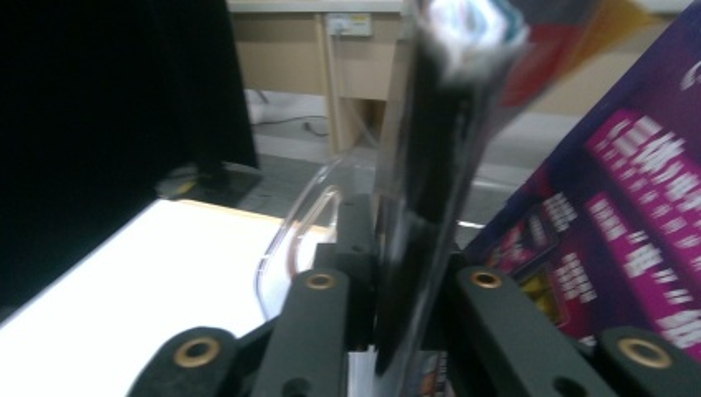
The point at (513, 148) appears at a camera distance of 1.8 meters.
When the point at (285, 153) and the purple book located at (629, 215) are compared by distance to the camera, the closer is the purple book located at (629, 215).
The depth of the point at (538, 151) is 1.8 meters.
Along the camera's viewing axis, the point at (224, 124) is 1.4 meters out.
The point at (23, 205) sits 1.0 meters from the camera.
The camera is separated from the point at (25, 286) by 1.1 meters.
